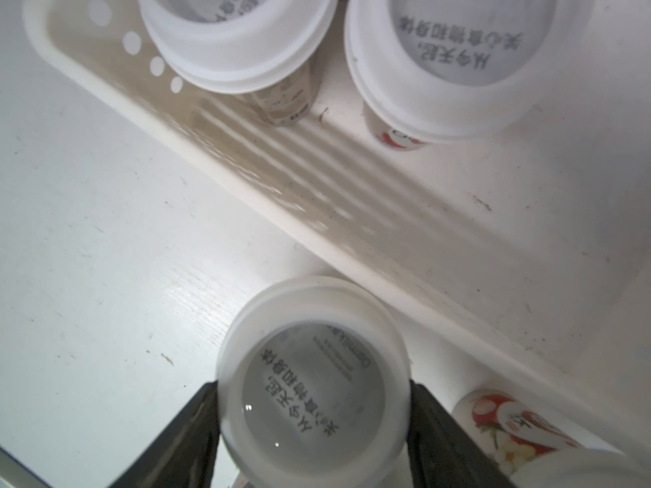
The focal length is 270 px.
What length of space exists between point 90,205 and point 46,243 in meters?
0.040

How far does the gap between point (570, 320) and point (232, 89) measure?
0.206 metres

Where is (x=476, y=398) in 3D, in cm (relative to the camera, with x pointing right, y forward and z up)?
(8.5, 16.1, -8.1)

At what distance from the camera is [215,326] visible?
0.557 feet

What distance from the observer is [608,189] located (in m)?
0.162

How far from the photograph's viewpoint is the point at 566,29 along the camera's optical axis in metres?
0.086

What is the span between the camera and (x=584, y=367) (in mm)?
166

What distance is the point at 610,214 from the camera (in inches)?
6.39

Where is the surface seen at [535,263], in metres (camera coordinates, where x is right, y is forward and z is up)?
(0.118, 0.164, -0.010)

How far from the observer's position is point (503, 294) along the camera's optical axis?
165 millimetres

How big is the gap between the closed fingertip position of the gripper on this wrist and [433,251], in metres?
0.108

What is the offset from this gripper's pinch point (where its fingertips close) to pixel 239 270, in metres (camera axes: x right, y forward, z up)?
(-0.049, 0.073, 0.035)

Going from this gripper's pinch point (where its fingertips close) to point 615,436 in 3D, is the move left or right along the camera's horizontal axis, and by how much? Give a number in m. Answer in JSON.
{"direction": "right", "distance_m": 0.097}

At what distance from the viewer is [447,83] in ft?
0.288

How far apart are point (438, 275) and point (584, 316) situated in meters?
0.082

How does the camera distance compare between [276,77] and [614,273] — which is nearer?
[276,77]

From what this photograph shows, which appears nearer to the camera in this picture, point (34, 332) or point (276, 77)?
point (276, 77)

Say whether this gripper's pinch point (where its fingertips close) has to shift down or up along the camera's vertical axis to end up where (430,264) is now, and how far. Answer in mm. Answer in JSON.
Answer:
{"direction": "up", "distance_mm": 39}

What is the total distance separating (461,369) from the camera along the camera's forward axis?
16.9cm

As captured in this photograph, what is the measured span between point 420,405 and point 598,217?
0.516ft

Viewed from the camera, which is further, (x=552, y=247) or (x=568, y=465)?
(x=552, y=247)

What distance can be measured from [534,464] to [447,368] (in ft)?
0.220

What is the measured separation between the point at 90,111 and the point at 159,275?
0.355ft

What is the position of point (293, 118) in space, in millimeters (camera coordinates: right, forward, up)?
(-19, 157, 67)

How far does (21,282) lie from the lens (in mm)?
171
